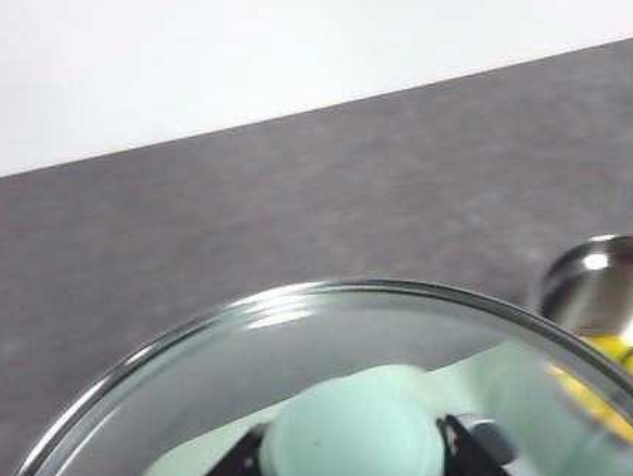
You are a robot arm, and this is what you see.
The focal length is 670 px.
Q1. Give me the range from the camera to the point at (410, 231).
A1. 585 millimeters.

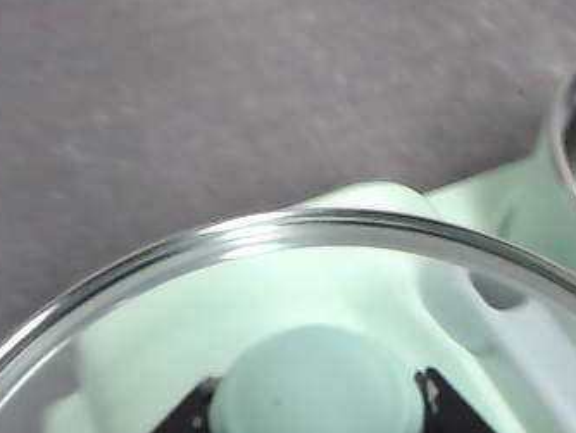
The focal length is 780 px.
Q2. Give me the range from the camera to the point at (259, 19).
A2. 554 millimeters.

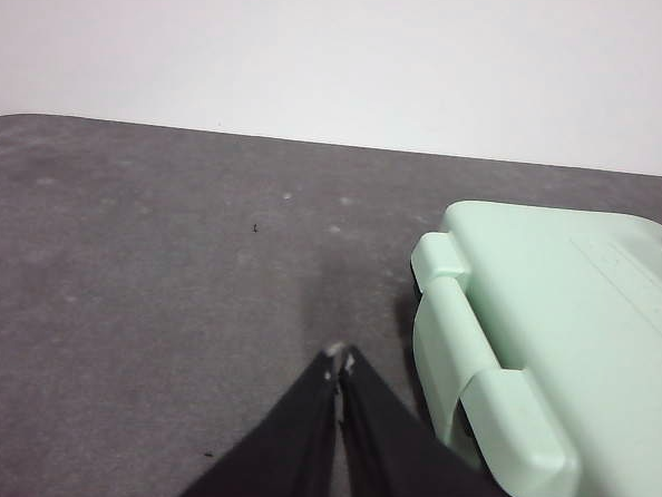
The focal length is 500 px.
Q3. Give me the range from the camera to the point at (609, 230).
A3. 334 millimeters.

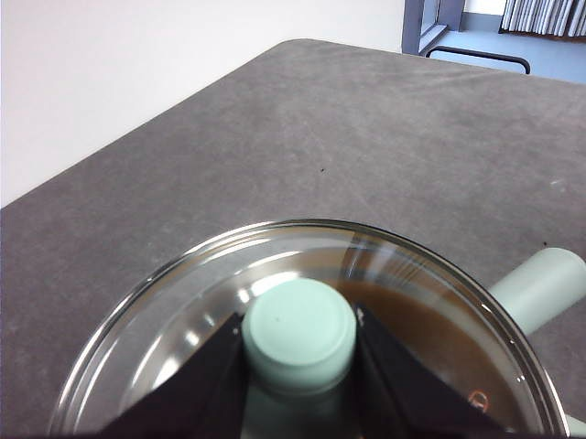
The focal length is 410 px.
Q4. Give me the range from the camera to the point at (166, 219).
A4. 450 millimeters.

